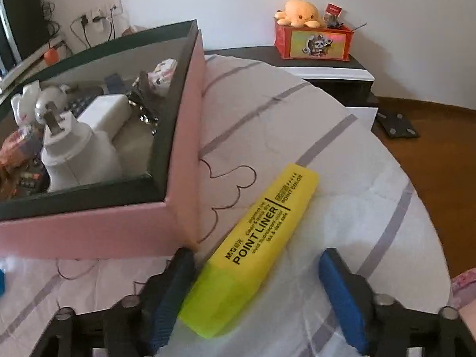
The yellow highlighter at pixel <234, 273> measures 2.5 cm across.
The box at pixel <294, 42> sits 88.1 cm from the camera.
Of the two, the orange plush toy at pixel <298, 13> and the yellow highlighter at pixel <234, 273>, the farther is the orange plush toy.
